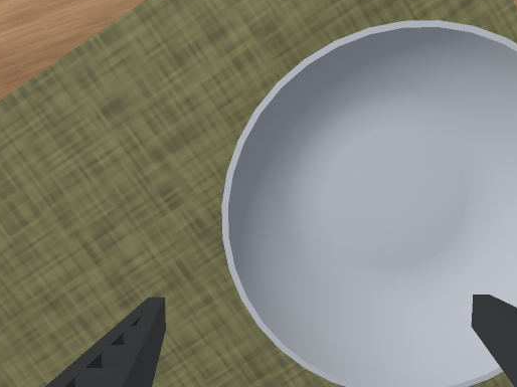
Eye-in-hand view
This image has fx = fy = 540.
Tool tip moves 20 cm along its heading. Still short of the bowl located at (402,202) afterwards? no
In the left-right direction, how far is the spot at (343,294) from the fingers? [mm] 35 mm to the right
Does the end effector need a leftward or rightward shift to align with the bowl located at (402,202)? right
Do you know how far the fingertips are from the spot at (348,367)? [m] roughly 0.153 m
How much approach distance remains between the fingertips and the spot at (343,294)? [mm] roughly 146 mm
